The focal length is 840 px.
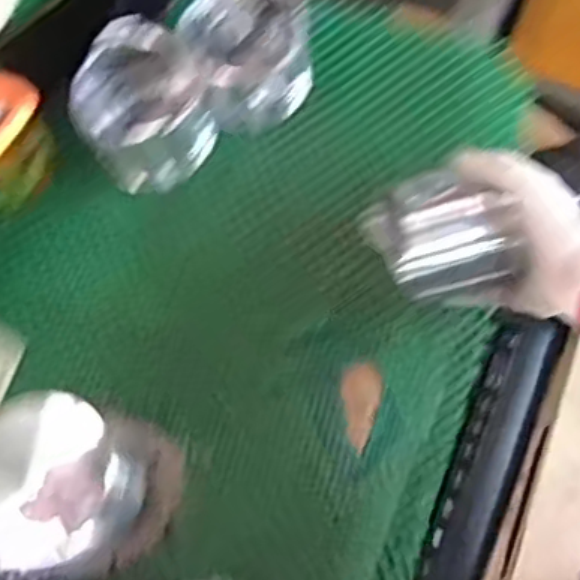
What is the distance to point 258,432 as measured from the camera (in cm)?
60.3

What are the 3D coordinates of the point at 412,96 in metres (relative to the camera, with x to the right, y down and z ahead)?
(0.105, -0.164, 0.707)

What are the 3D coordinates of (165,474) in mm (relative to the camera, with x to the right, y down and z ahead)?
(-88, 132, 603)

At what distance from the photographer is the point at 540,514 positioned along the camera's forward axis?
64.9 centimetres

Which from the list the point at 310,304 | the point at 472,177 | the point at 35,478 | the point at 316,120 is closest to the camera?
the point at 35,478

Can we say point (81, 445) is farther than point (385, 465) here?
No

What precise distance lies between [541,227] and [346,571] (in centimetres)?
26.8

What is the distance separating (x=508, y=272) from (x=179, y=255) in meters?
0.254

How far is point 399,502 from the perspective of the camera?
1.976 ft

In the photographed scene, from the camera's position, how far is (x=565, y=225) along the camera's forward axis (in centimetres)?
53.0

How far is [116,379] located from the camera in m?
0.617

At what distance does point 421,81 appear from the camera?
70.4 cm

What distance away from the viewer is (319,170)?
69.8cm

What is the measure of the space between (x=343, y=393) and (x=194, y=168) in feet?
0.734

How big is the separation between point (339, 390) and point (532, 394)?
0.181 metres

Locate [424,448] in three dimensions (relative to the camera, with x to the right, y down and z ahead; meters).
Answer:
(0.102, 0.119, 0.623)

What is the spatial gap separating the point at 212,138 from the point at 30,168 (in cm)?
14.2

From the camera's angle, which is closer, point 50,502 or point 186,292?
point 50,502

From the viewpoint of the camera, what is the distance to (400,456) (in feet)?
2.009

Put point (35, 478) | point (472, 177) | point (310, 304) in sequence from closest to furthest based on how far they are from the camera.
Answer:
point (35, 478), point (472, 177), point (310, 304)

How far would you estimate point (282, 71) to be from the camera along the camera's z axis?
2.102ft

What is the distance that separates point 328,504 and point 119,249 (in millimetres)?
259

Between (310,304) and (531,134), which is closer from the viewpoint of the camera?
(310,304)
